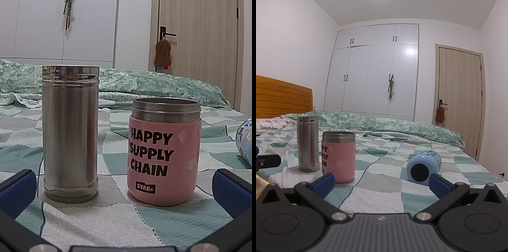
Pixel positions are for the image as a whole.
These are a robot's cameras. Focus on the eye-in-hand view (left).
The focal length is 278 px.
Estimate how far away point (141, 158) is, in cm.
28.7
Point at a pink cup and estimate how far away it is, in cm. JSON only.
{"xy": [164, 151], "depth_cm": 27.7}
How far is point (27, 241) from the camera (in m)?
0.063
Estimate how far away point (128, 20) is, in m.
2.336
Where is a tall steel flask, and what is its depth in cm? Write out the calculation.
Position in the image: (69, 133)
Edges: (42, 134), (97, 134)
Size in the image = 97 - 42 = 55 px
True size ~ 6.1 cm
Depth = focal length * true size / size in the image = 278 * 6.1 / 55 = 30.8 cm
